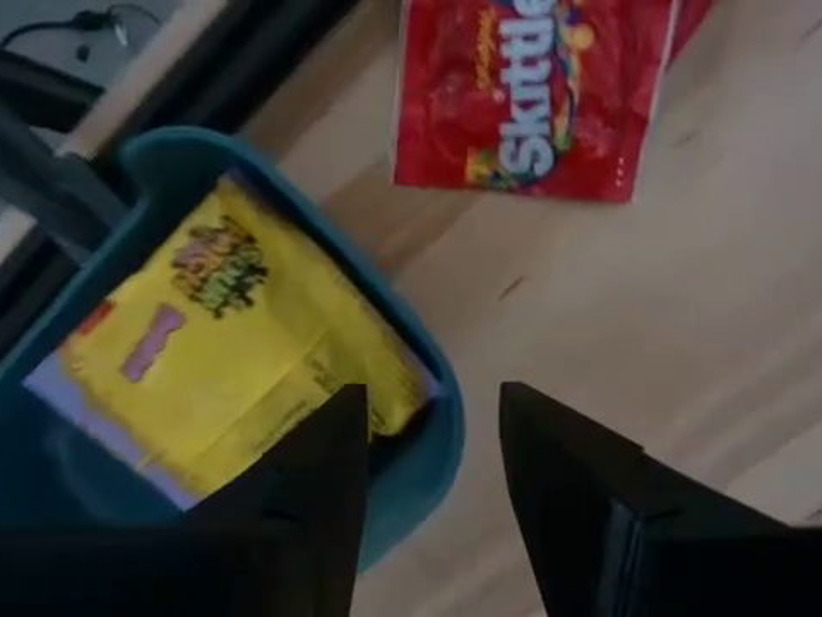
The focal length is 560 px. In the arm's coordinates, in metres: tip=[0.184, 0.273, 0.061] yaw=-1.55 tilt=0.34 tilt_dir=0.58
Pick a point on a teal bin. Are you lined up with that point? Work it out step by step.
Teal bin: pixel (413, 472)
Going straight down, the gripper lands at: (439, 379)
Offset right in the image ≈ -0.005 m
Offset up in the image ≈ -0.020 m
Image right, in the arm's axes = (cos(yaw), sin(yaw)) = (cos(-1.55), sin(-1.55)) = (0.021, -1.000)
Image up, in the arm's axes = (-sin(yaw), cos(yaw)) = (1.000, 0.021)
Move = offset right × image right + offset up × image up = -0.005 × (0.021, -1.000) + (-0.020) × (1.000, 0.021) = (-0.020, 0.005) m
Target = tip + move = (0.184, 0.273) + (-0.020, 0.005) = (0.164, 0.278) m
Length of the move = √((-0.020)² + 0.005²) = 0.021 m
Lined up (within 0.02 m)? 0.021 ≥ 0.02, so no
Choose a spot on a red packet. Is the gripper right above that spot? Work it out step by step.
Red packet: pixel (552, 86)
Going straight down, the gripper lands at: (439, 379)
Offset right in the image ≈ 0.029 m
Offset up in the image ≈ 0.076 m
Image right, in the arm's axes = (cos(yaw), sin(yaw)) = (cos(-1.55), sin(-1.55)) = (0.021, -1.000)
Image up, in the arm's axes = (-sin(yaw), cos(yaw)) = (1.000, 0.021)
Move = offset right × image right + offset up × image up = 0.029 × (0.021, -1.000) + 0.076 × (1.000, 0.021) = (0.077, -0.027) m
Target = tip + move = (0.184, 0.273) + (0.077, -0.027) = (0.261, 0.246) m
Length of the move = √(0.077² + (-0.027)²) = 0.082 m
Lined up (within 0.02 m)? 0.082 ≥ 0.02, so no
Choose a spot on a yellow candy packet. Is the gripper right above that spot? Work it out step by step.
Yellow candy packet: pixel (226, 335)
Going straight down, the gripper lands at: (439, 379)
Offset right in the image ≈ -0.053 m
Offset up in the image ≈ 0.012 m
Image right, in the arm's axes = (cos(yaw), sin(yaw)) = (cos(-1.55), sin(-1.55)) = (0.021, -1.000)
Image up, in the arm's axes = (-sin(yaw), cos(yaw)) = (1.000, 0.021)
Move = offset right × image right + offset up × image up = -0.053 × (0.021, -1.000) + 0.012 × (1.000, 0.021) = (0.011, 0.053) m
Target = tip + move = (0.184, 0.273) + (0.011, 0.053) = (0.195, 0.326) m
Length of the move = √(0.011² + 0.053²) = 0.054 m
Lined up (within 0.02 m)? 0.054 ≥ 0.02, so no
